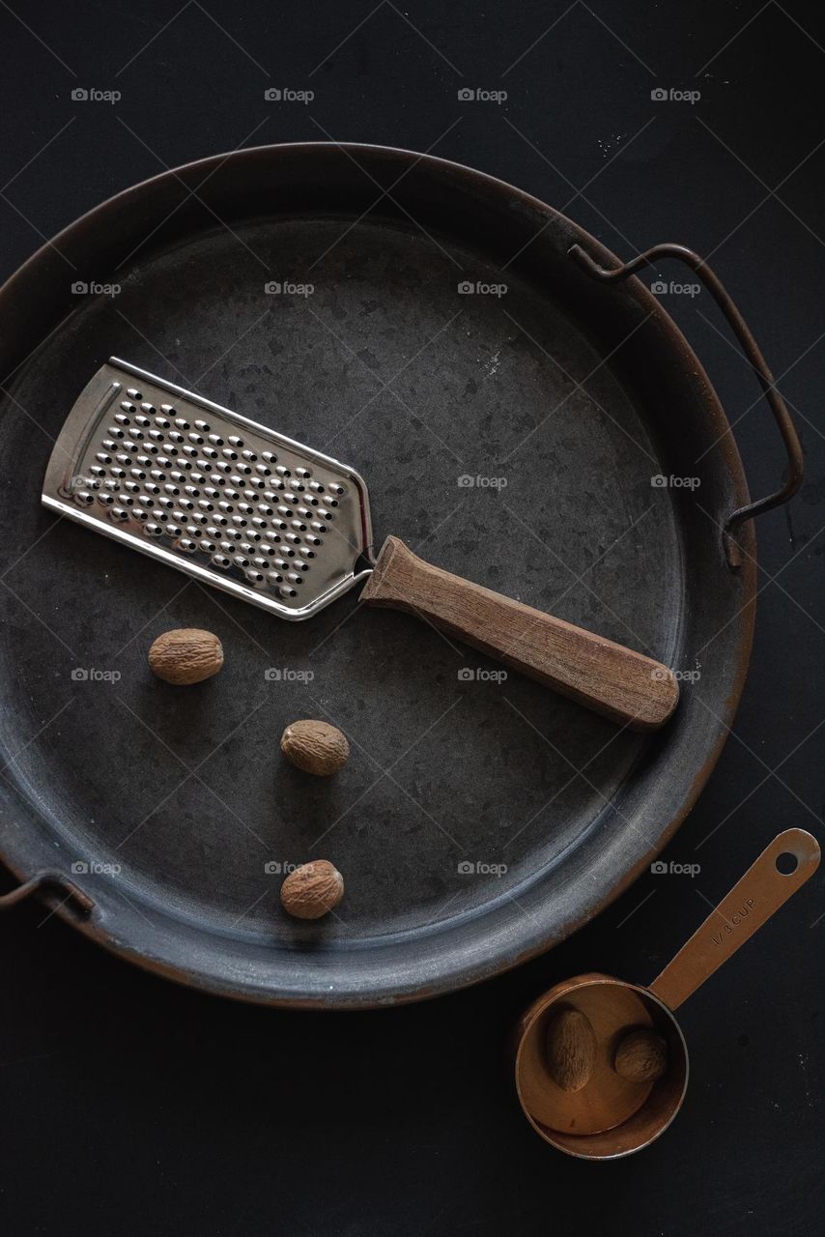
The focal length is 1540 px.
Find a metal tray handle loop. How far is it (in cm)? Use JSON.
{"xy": [750, 354], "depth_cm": 49.8}
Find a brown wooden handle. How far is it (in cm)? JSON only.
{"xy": [527, 639], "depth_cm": 51.4}
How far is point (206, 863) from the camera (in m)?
0.519
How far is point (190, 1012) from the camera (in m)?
0.533
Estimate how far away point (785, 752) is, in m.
0.555
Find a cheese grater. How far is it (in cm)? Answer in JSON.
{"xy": [299, 535], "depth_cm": 51.9}
